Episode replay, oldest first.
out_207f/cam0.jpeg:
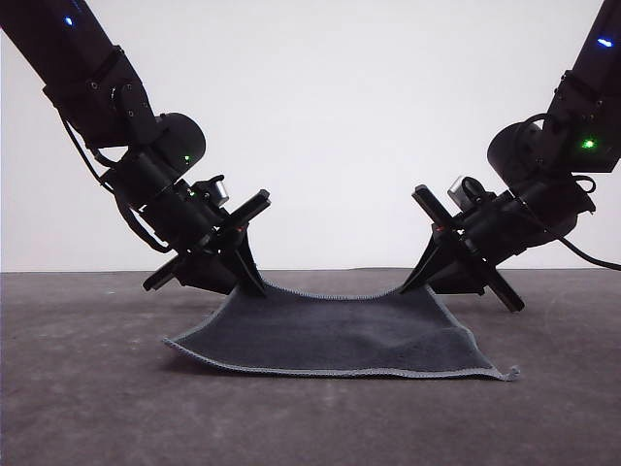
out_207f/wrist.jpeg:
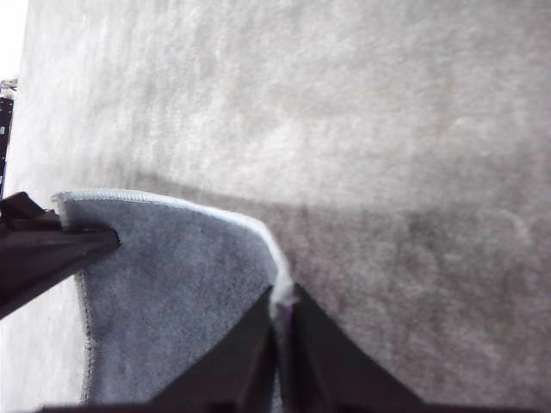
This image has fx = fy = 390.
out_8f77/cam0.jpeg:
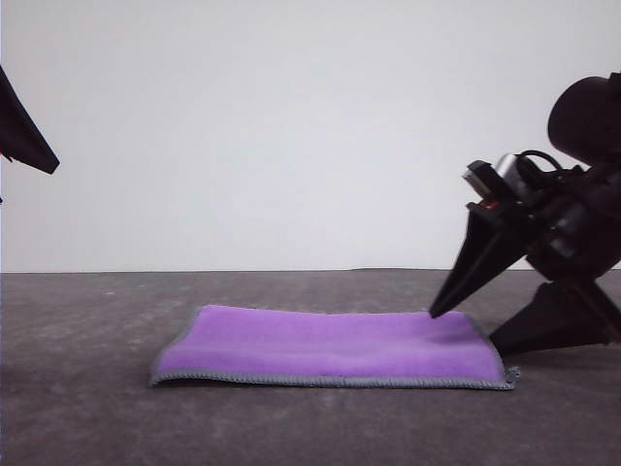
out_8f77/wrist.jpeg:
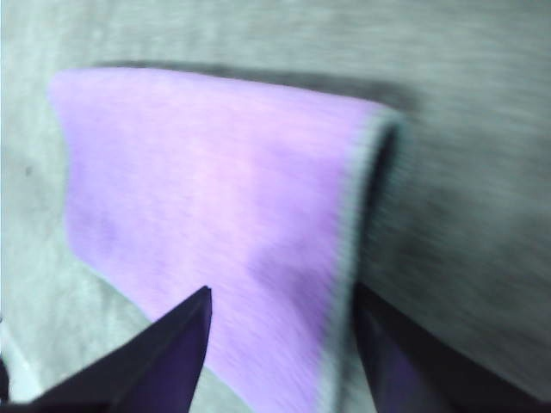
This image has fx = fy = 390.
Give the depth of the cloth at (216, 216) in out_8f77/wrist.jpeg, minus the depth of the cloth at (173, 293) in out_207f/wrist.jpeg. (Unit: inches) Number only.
-2.1
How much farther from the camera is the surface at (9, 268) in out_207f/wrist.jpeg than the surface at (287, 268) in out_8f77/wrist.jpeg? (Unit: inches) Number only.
2.7
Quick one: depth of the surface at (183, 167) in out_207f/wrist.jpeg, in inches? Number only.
8.6
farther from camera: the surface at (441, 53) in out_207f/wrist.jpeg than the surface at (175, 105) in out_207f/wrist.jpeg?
No
